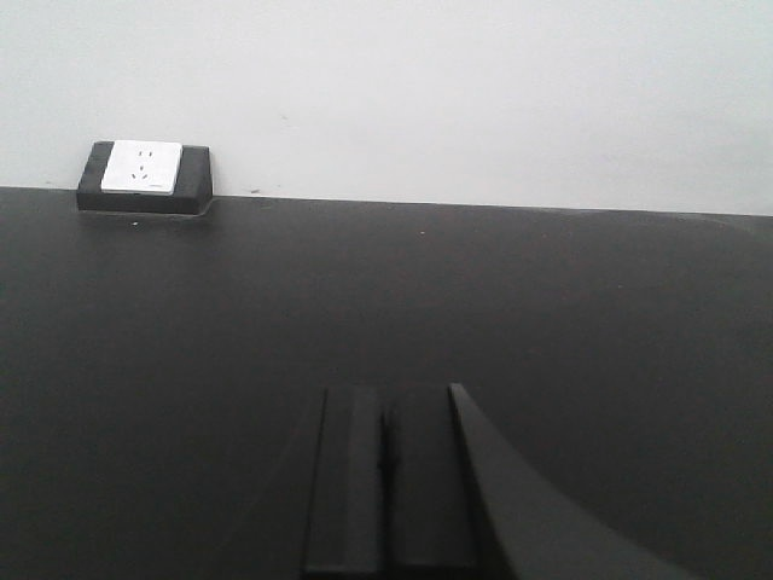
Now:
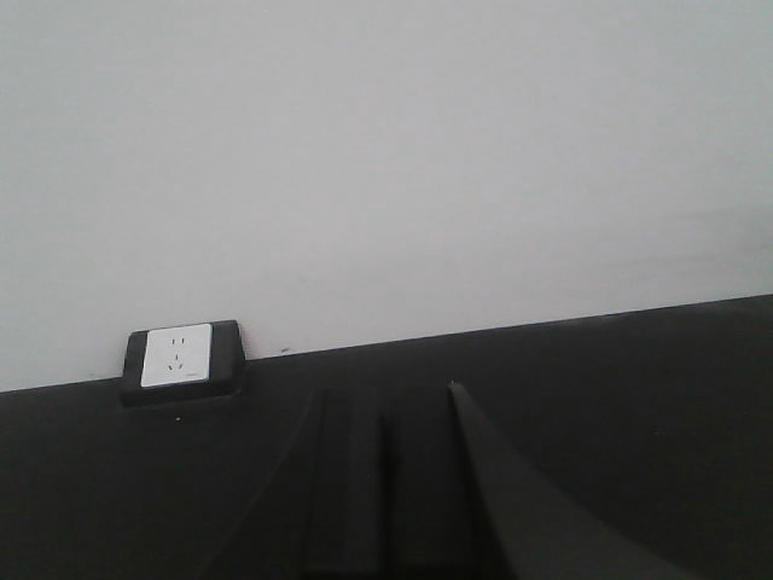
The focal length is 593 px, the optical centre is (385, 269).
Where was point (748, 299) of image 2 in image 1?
[720, 213]
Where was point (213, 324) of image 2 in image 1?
[184, 145]
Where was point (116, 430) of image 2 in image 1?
[68, 223]
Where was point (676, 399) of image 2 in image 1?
[640, 267]
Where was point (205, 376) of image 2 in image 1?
[170, 190]
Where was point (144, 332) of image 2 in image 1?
[110, 142]
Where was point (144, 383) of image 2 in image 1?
[104, 186]
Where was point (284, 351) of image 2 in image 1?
[254, 192]
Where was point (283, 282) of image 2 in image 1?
[263, 114]
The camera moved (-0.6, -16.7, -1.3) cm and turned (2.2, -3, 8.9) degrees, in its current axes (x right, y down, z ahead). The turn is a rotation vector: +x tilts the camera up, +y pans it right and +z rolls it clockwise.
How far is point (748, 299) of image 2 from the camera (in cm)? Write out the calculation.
Match in image 1: (720, 213)
Lens distortion: small
With the camera's turn undone = (720, 213) rotated by (-2.2, 3, -8.9) degrees = (749, 180)
Disparity in y = 180 - 299 = -119 px
Pixels from centre = 180 - 269 = -89 px
Depth = (focal length · move down - pixels from centre · move ahead) / disparity = (593 · (-16.7) - (-89) · (-1.3)) / (-119) = (-9903.1 - 115.7) / (-119) = -10018.8 / (-119) = 84.2 cm
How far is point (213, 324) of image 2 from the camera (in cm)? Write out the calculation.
Match in image 1: (184, 145)
Lens distortion: small
With the camera's turn undone = (184, 145) rotated by (-2.2, 3, -8.9) degrees = (205, 200)
Disparity in y = 200 - 324 = -124 px
Pixels from centre = 200 - 269 = -69 px
Depth = (focal length · move down - pixels from centre · move ahead) / disparity = (593 · (-16.7) - (-69) · (-1.3)) / (-124) = (-9903.1 - 89.7) / (-124) = -9992.8 / (-124) = 80.6 cm
